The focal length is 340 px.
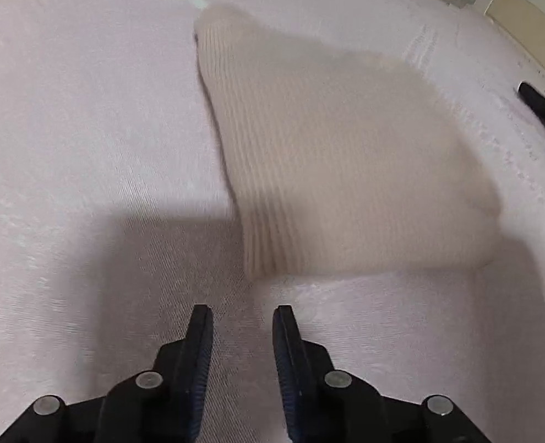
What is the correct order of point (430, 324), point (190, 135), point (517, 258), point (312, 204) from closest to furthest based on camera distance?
point (312, 204)
point (430, 324)
point (190, 135)
point (517, 258)

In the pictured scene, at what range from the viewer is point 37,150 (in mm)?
206

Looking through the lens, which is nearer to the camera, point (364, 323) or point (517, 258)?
point (364, 323)

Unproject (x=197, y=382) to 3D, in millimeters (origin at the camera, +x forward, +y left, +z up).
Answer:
(85, 20, -45)

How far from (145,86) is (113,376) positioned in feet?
0.780

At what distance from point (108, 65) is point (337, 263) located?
0.278 m

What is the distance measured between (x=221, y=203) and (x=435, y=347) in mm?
178

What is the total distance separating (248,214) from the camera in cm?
18.8

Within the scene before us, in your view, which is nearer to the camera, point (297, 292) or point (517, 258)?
point (297, 292)

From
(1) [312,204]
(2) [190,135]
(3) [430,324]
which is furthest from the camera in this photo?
(2) [190,135]

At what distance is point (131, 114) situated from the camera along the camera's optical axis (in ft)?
0.811

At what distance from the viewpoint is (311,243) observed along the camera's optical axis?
17.8 cm

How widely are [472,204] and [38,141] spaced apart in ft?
1.075

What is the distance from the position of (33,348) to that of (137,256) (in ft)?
0.272

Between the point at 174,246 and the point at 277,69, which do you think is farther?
the point at 277,69

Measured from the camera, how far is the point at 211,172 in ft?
0.764

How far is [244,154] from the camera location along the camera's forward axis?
0.653ft

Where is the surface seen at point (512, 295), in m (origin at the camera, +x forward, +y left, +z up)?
(0.260, -0.232, -0.068)

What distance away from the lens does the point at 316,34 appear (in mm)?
420

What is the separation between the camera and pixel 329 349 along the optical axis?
0.602 feet

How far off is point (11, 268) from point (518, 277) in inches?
16.83

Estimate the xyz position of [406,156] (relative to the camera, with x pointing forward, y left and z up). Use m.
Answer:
(0.209, -0.089, 0.042)

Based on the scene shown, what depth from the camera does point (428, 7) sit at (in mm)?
825
